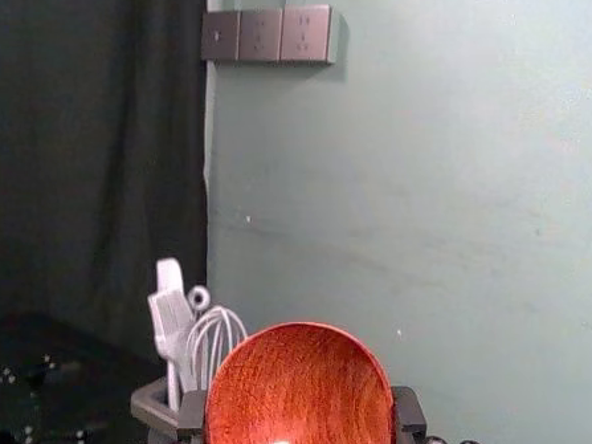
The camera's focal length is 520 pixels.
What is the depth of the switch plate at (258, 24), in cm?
88.1
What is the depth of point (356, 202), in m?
0.890
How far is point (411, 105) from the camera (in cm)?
81.9
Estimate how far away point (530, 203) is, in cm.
74.6
